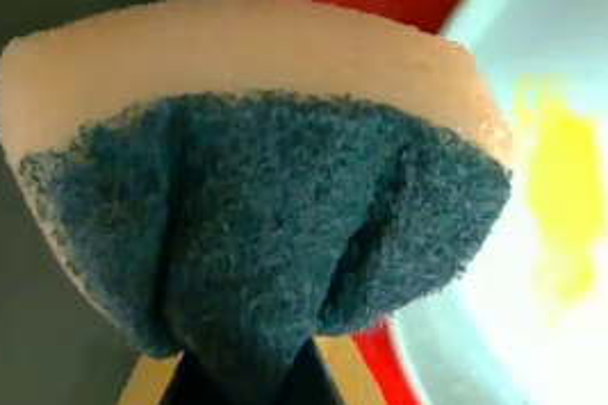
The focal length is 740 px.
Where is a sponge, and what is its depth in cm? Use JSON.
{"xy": [253, 142], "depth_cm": 7.0}
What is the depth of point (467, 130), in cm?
7.3
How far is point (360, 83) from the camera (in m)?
0.073
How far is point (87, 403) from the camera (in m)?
0.201
